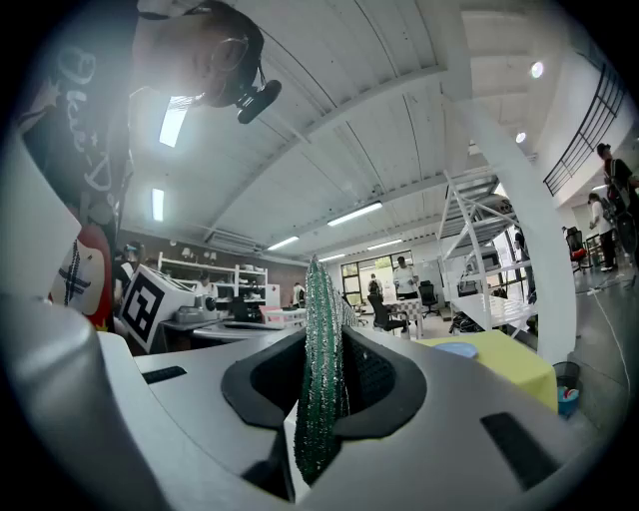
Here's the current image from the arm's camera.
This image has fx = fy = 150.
Which is the more distant of the spot at column 309, row 201 and the spot at column 325, row 215?
Answer:
spot at column 325, row 215
Estimate the distance from the camera to the spot at column 409, row 215. [feet] Leave out the unit.
Answer:
13.0
What's the distance from my viewpoint to the spot at column 318, row 141? [feet] Leave out the unit.
Answer:
5.8
What's the depth to the spot at column 413, row 307? [feet] Leave out the unit.
Answer:
7.9
What depth would a depth sensor at the camera report for the spot at column 318, row 120? [feet] Leave out the unit.
Answer:
4.7
What depth does the camera see the spot at column 428, row 179 at? [feet] Leave out the unit.
Answer:
8.1
How far apart, point to point, are the spot at column 413, row 307 and the spot at column 428, row 179? [feet] Leave out the unit.
Answer:
8.2
The spot at column 318, row 120 and the spot at column 309, row 201: distance? [feet] Leave out the unit.
Answer:
5.7
